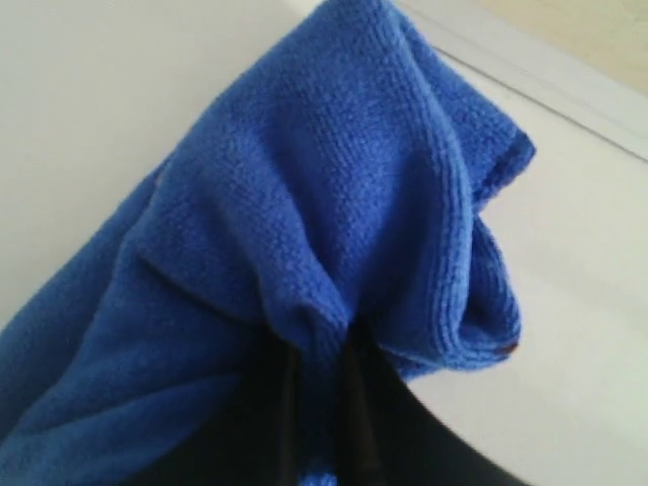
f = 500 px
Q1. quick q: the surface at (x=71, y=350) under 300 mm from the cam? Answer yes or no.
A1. yes

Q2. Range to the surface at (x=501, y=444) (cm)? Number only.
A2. 13.2

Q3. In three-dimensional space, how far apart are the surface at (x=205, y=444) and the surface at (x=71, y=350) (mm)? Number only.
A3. 62

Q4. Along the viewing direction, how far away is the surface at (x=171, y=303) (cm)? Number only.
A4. 10.5

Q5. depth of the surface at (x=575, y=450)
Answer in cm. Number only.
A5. 13.6

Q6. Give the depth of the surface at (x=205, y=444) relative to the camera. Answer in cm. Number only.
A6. 6.8

